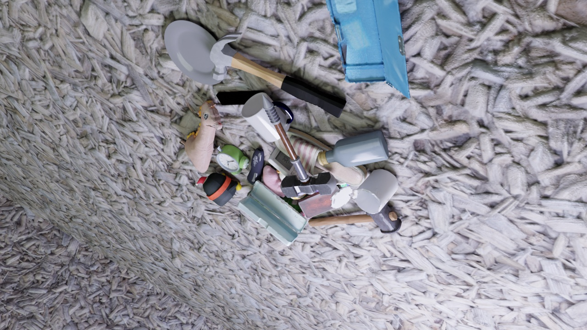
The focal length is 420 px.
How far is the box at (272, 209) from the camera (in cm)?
123.5
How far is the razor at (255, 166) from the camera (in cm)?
124.3
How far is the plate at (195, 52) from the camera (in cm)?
103.8
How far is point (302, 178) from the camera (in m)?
0.998
